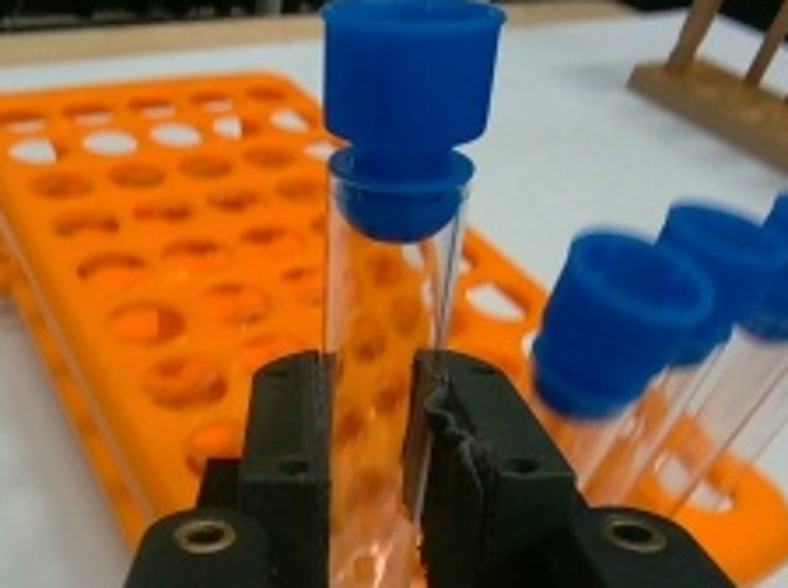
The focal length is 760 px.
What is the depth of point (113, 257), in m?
0.196
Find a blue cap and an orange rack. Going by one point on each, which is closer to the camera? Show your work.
Blue cap: at (632, 295), depth ≈ 8.6 cm
Orange rack: at (148, 197), depth ≈ 22.0 cm
Compare the depths: 8.6 < 22.0
Closer to the camera: blue cap
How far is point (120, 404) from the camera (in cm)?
15.8
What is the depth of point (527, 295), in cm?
20.8
